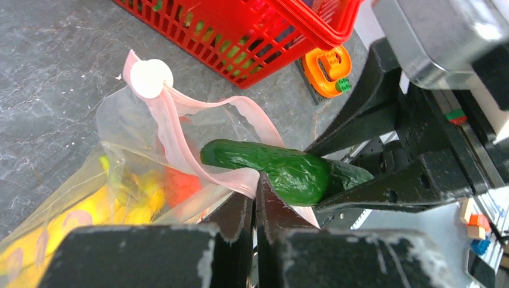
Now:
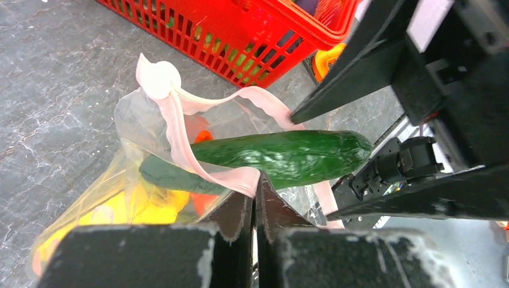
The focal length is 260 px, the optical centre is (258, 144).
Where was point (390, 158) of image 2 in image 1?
[373, 157]
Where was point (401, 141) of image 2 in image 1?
[383, 141]
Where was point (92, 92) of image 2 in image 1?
[66, 76]
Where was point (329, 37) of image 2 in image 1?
[331, 37]
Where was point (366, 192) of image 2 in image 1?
hidden
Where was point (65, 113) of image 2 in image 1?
[34, 99]
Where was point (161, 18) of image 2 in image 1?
[147, 0]
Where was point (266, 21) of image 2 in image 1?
[266, 14]
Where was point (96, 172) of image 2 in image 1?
[71, 166]
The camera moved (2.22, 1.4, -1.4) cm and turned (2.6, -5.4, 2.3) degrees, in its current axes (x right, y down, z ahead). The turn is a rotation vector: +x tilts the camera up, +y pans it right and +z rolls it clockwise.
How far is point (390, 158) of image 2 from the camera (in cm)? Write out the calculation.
In image 1: (373, 157)
Lens distortion: small
With the camera's turn undone = (373, 157) rotated by (-2.6, 5.4, -2.3) degrees = (405, 164)
Parallax in x = 405 - 390 = 15 px
Pixels from centre = 405 - 258 = 147 px
Depth = (focal length × move right - pixels from centre × move ahead) / parallax = (260 × 2.22 - 147 × (-1.4)) / 15 = (577.2 - (-205.8)) / 15 = 783 / 15 = 52.2 cm
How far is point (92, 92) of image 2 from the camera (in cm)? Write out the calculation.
In image 1: (66, 76)
Lens distortion: small
With the camera's turn undone = (66, 76) rotated by (-2.6, 5.4, -2.3) degrees = (101, 99)
Parallax in x = 101 - 92 = 9 px, too small to triangulate
Depth by eye ≈ 40.5 cm
